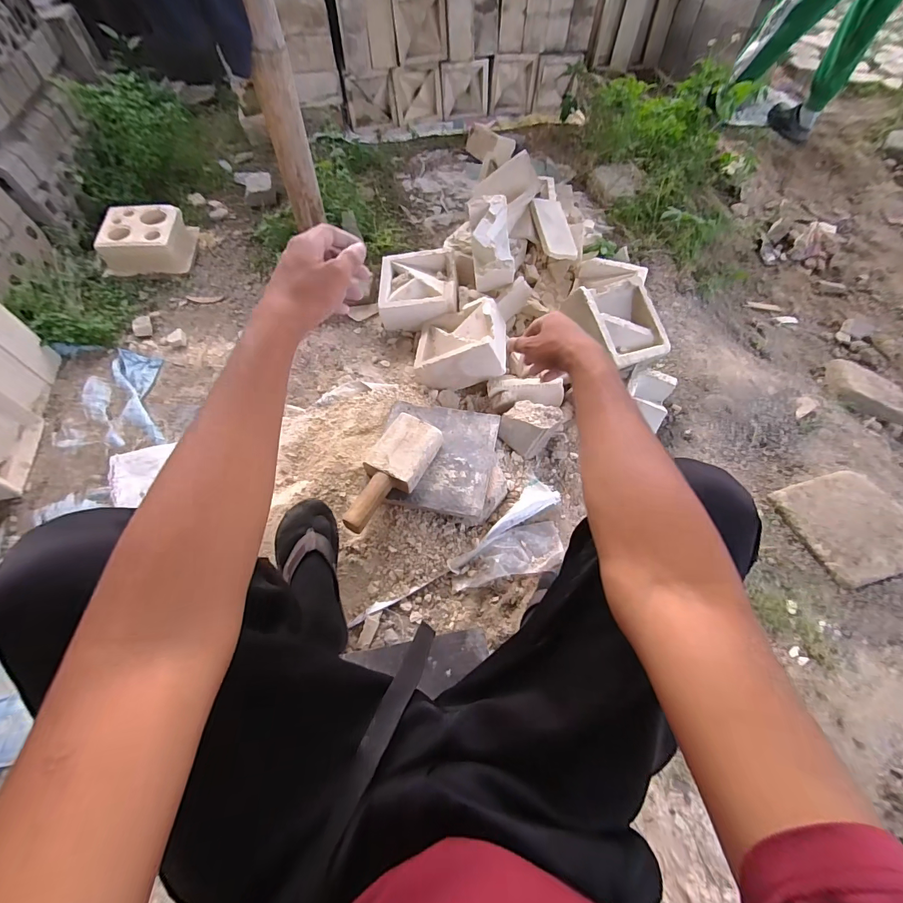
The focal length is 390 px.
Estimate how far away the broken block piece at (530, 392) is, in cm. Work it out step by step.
Opposite edges: (487, 396), (564, 388)
True size ≈ 17.8 cm
Apparent size = √((564 - 487)² + (396 - 388)²) = 77 px
Distance = focal length · true size / apparent size = 390 · 17.8 / 77 = 90.2 cm
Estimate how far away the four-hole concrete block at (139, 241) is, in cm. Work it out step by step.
Opposite edges: (94, 240), (198, 240)
True size ≈ 33.6 cm
Apparent size = 198 - 94 = 104 px
Distance = focal length · true size / apparent size = 390 · 33.6 / 104 = 126.0 cm
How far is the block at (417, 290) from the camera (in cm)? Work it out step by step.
Opposite edges: (417, 251), (417, 331)
True size ≈ 22.2 cm
Apparent size = 331 - 251 = 80 px
Distance = focal length · true size / apparent size = 390 · 22.2 / 80 = 108.2 cm
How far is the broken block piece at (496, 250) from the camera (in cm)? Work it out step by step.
Opposite edges: (486, 196), (498, 290)
True size ≈ 24.7 cm
Apparent size = √((498 - 486)² + (290 - 196)²) = 95 px
Distance = focal length · true size / apparent size = 390 · 24.7 / 95 = 101.4 cm
